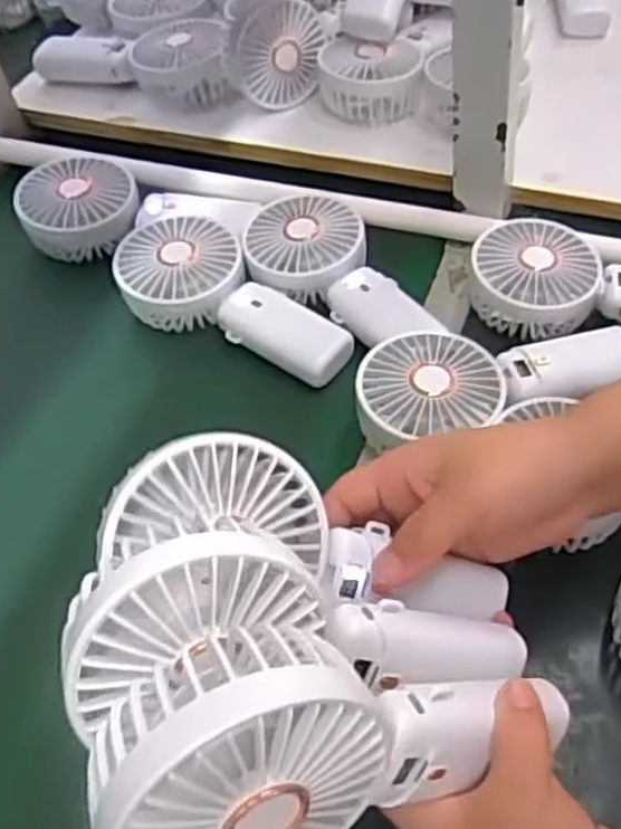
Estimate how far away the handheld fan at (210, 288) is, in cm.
58.8
